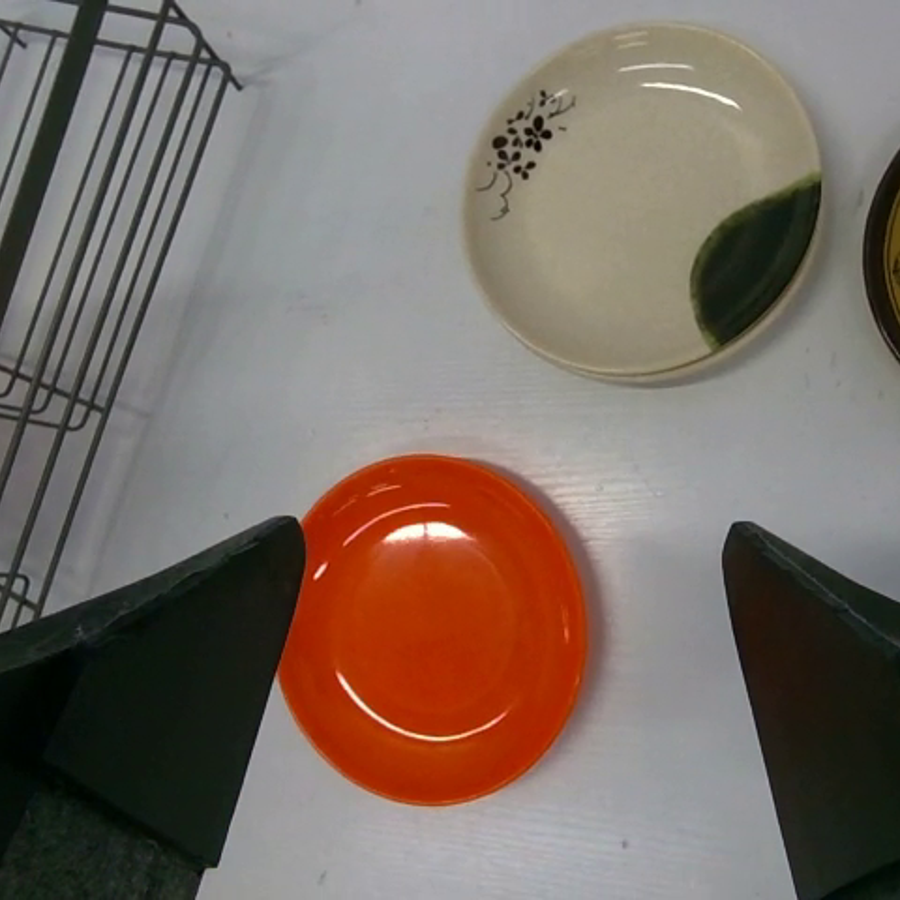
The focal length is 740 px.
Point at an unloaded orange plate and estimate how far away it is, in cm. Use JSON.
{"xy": [437, 629], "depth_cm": 33.0}
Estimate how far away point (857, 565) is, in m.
0.286
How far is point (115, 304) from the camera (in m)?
0.406
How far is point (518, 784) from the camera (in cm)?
31.5
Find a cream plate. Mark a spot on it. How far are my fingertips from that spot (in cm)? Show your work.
Where the fingertips would meet: pixel (508, 539), depth ~ 14.9 cm
Cream plate: pixel (644, 197), depth ~ 32.5 cm
Forward = object depth - fingertip depth = 32.5 - 14.9 = 17.6 cm
Right of the fingertips ~ 5.3 cm
Down from the fingertips ~ -12.8 cm
Total distance = sqrt(forward**2 + right**2 + down**2) = sqrt(17.6**2 + 5.3**2 + (-12.8)**2) = 22.4 cm
